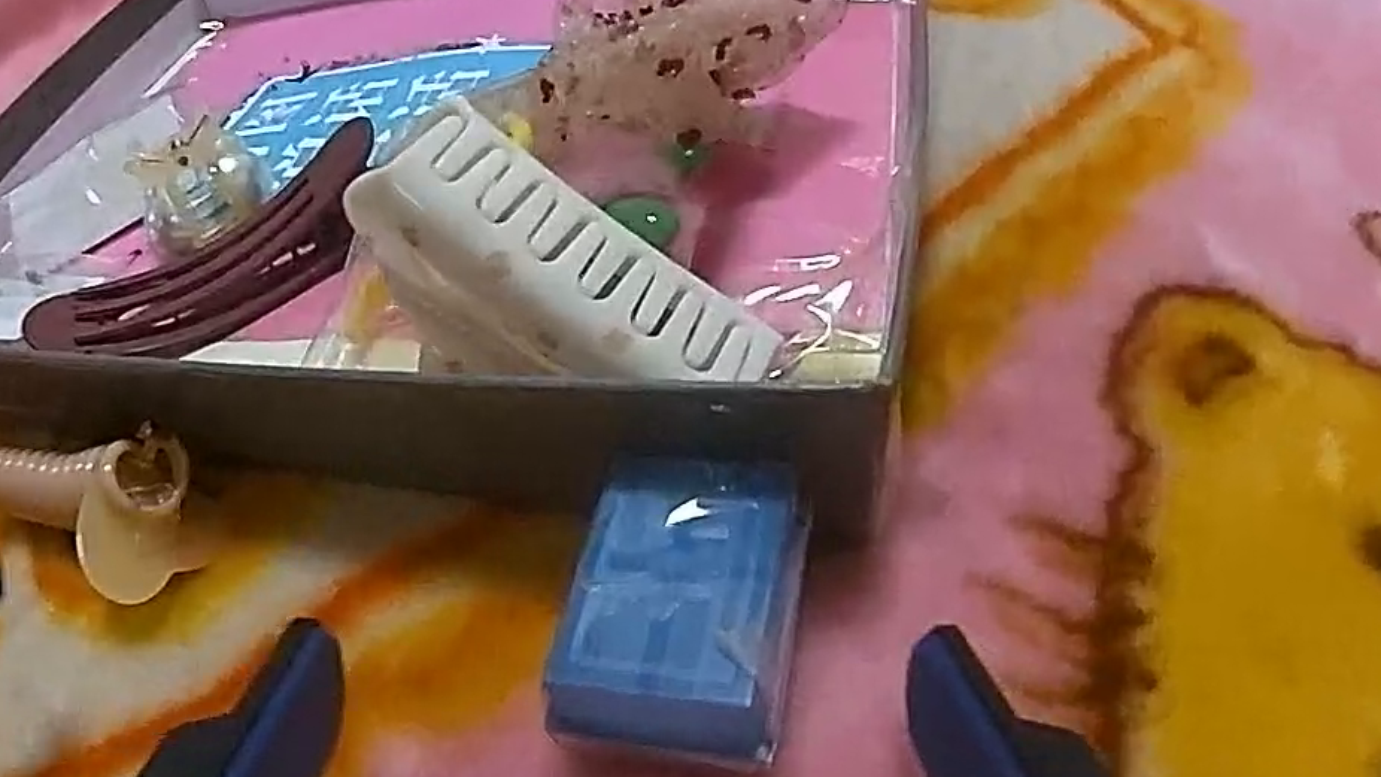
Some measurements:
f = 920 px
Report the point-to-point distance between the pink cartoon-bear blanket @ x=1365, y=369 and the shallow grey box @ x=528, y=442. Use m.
0.165
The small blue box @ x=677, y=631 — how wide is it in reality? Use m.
0.031
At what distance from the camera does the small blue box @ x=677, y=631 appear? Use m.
0.119
